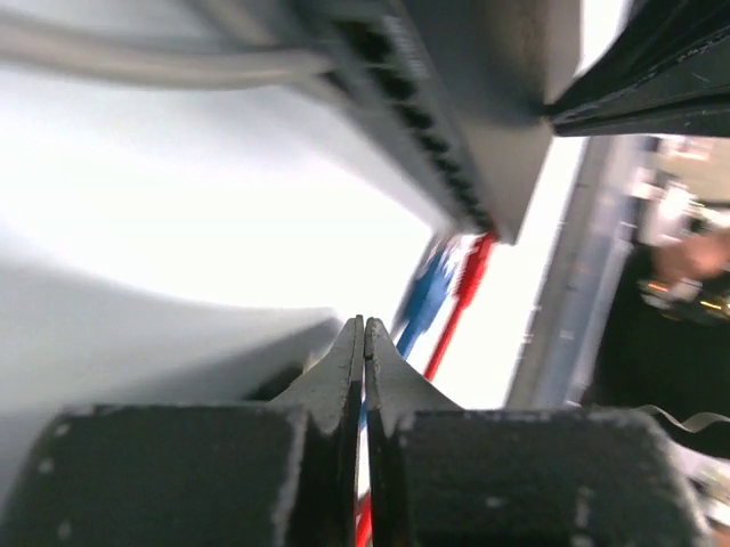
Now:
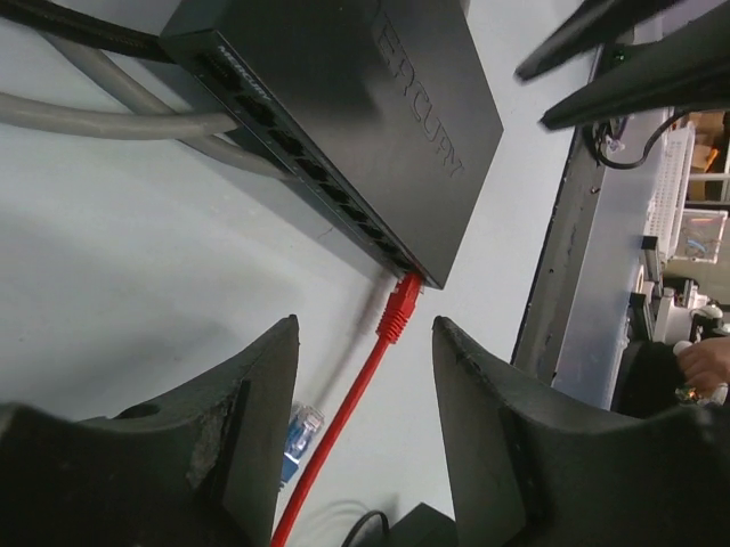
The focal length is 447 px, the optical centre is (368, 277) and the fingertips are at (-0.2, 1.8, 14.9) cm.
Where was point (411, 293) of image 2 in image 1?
[486, 254]
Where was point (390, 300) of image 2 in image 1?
[466, 260]
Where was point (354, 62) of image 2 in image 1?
out of view
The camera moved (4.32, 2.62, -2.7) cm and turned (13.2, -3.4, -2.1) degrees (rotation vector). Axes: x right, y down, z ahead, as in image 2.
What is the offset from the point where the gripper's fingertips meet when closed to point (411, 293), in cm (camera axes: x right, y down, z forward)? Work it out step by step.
In image 1: (486, 254)
Lens distortion: small
Without the rotation = (486, 254) rotated by (-13.2, 3.4, 2.1) degrees = (516, 363)
Shift in x = 516 - 411 = 105 px
Pixels from centre = 516 - 368 = 148 px
Depth = (focal length * move right - pixels from centre * move ahead) / shift = (447 * 4.32 - 148 * (-2.7)) / 105 = (1931.04 - (-399.6)) / 105 = 2330.64 / 105 = 22.2 cm
Right of the camera = (x - centre x) * depth / focal length = (411 - 368) * 22.2 / 447 = 2.1 cm
Down from the camera = (y - centre y) * depth / focal length = (293 - 277) * 22.2 / 447 = 0.8 cm
Offset = (right, down, depth) - fingertips = (2.1, 0.8, 22.2) - (-0.2, 1.8, 14.9) = (2.3, -1.0, 7.3) cm
Between the fingers? no
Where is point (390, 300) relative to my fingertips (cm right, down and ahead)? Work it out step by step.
In image 1: (466, 260)
Lens distortion: small
Without the rotation = (466, 260) rotated by (-13.2, 3.4, 2.1) degrees = (495, 369)
Shift in x = 495 - 390 = 105 px
Pixels from centre = 495 - 368 = 127 px
Depth = (focal length * move right - pixels from centre * move ahead) / shift = (447 * 4.32 - 127 * (-2.7)) / 105 = (1931.04 - (-342.9)) / 105 = 2273.94 / 105 = 21.7 cm
Right of the camera = (x - centre x) * depth / focal length = (390 - 368) * 21.7 / 447 = 1.1 cm
Down from the camera = (y - centre y) * depth / focal length = (300 - 277) * 21.7 / 447 = 1.1 cm
Offset = (right, down, depth) - fingertips = (1.1, 1.1, 21.7) - (-0.2, 1.8, 14.9) = (1.3, -0.7, 6.8) cm
Between the fingers? no
